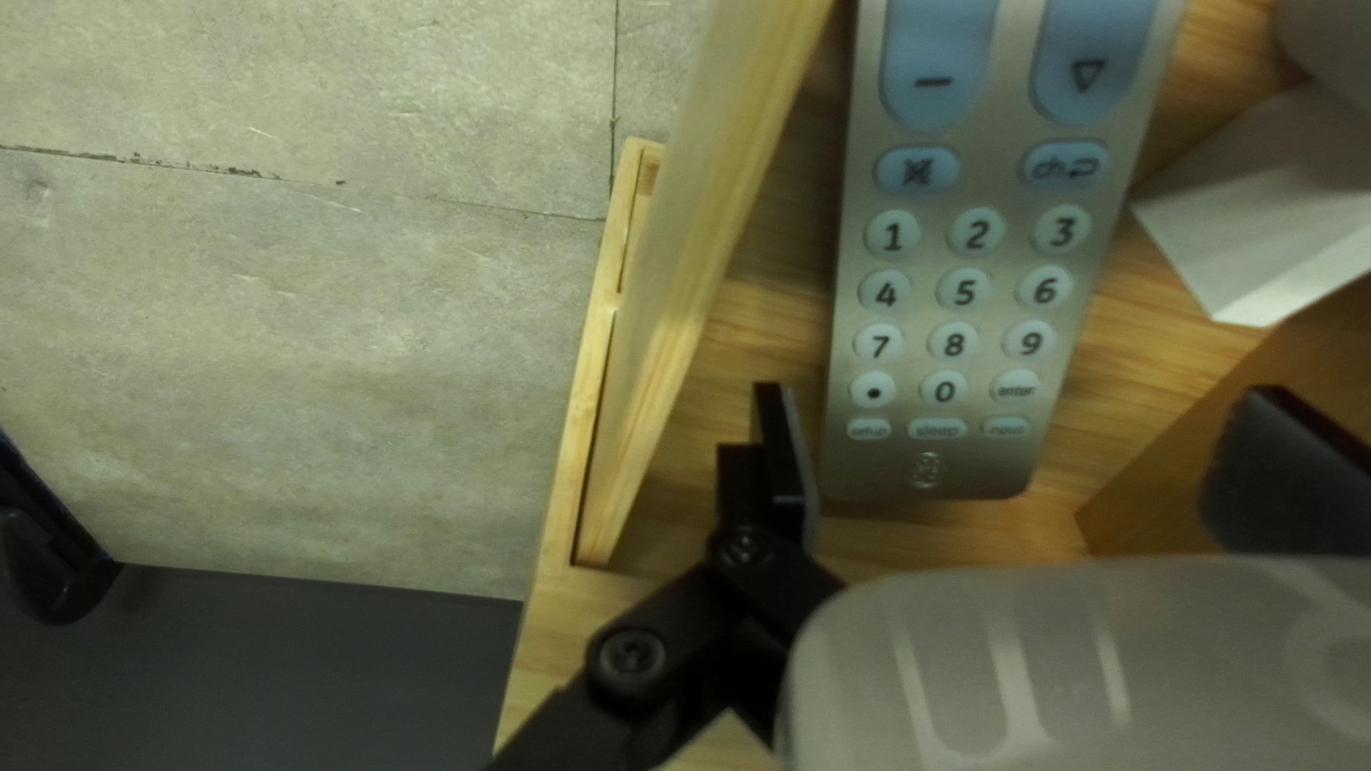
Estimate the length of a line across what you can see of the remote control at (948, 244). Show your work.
Physical size ≈ 4.7 cm
Endpoints: (840, 236), (1102, 257)
Size in pixels = √((1102 - 840)² + (257 - 236)²) = 263 px
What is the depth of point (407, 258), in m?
0.291
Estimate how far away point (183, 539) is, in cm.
46.2
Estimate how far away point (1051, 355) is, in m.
0.152
